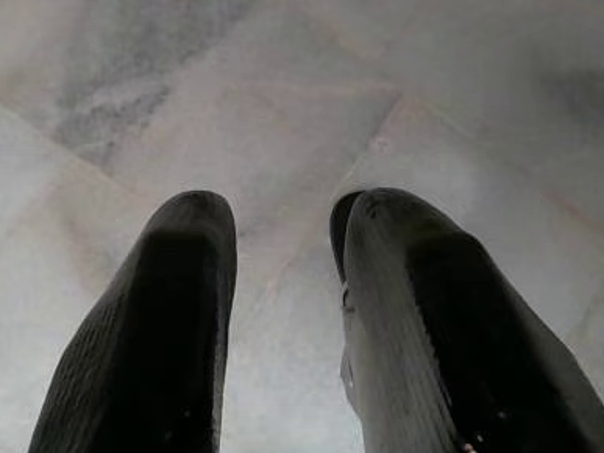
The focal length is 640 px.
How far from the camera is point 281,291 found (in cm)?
66.3

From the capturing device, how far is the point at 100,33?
2.145ft

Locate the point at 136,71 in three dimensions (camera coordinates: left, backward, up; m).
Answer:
(0.177, -0.655, 0.166)

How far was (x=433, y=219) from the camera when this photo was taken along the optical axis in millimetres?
83

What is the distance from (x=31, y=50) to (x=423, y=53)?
0.42 meters

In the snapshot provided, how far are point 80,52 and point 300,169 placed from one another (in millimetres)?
270

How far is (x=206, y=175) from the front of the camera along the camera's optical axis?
659 mm

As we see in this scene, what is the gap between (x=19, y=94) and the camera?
66.1 centimetres

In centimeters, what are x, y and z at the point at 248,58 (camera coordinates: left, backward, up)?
(5.6, -65.1, 17.6)

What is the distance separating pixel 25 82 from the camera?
25.97 inches

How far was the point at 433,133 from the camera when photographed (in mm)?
650

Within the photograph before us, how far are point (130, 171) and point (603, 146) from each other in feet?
1.57

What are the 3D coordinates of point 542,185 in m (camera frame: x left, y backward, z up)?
(-0.237, -0.650, 0.042)

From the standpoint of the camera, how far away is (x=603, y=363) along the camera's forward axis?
65.7 centimetres

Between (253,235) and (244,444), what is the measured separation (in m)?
0.21

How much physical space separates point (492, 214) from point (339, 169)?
0.518ft

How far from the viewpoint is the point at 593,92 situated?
64.5 centimetres

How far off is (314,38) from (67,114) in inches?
10.90
